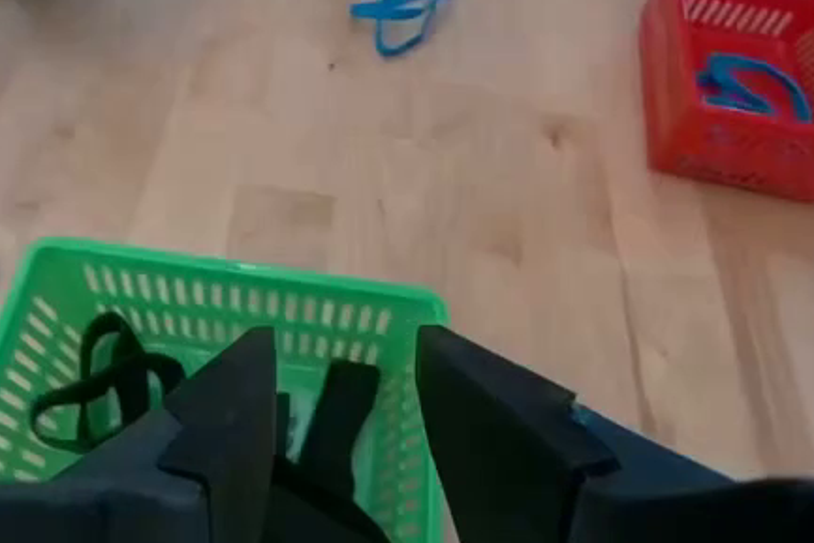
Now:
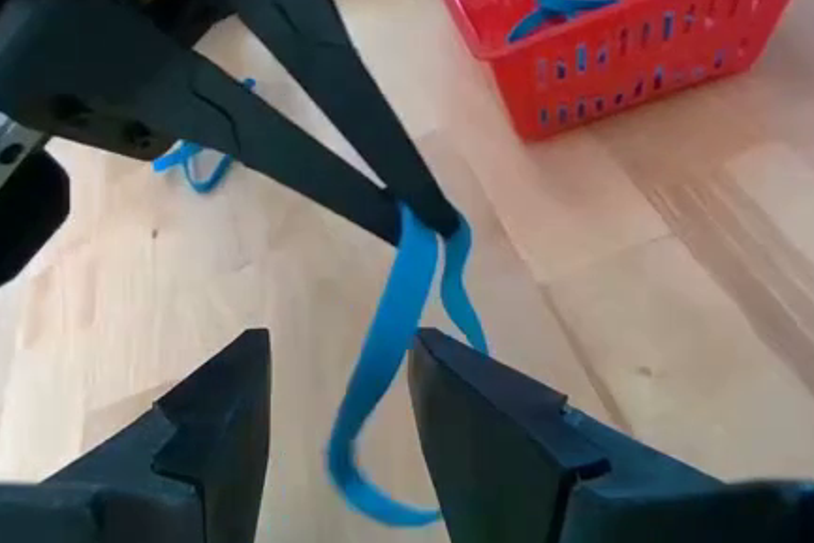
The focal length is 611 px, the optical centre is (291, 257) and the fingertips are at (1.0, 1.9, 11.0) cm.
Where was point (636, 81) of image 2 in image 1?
[748, 172]
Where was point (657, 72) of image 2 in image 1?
[764, 174]
